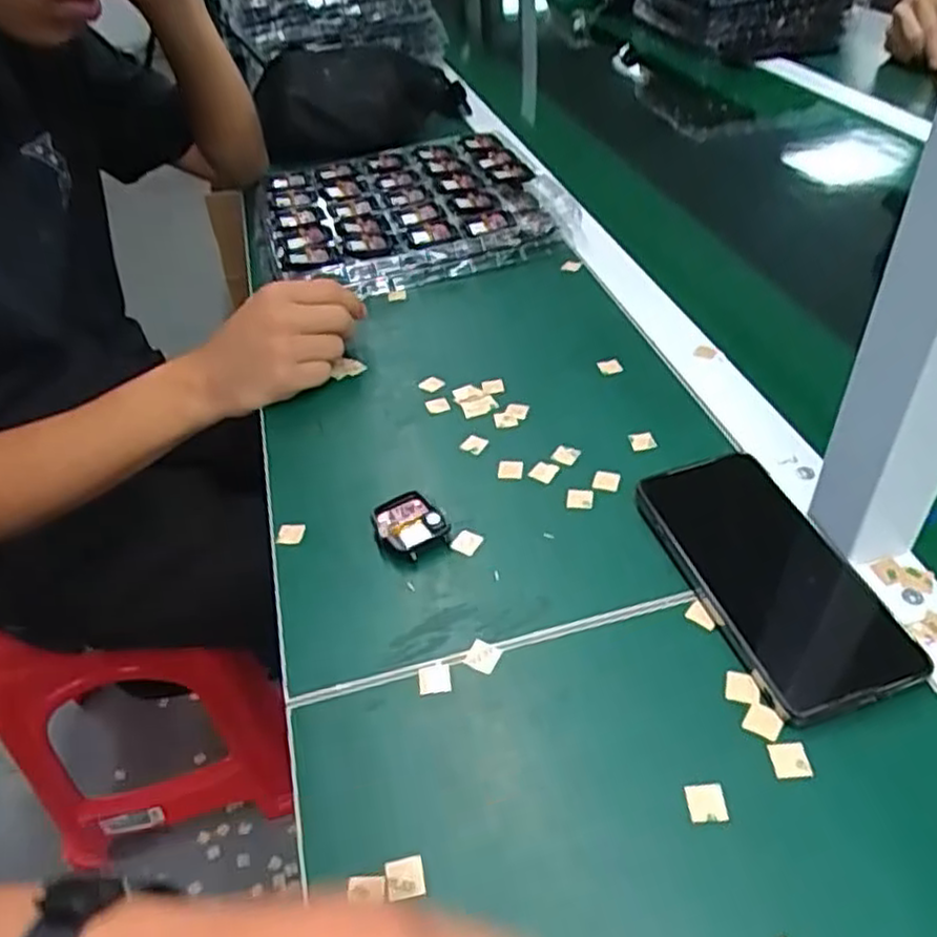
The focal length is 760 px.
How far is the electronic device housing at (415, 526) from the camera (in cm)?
45.8
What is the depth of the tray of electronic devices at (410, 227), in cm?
77.2
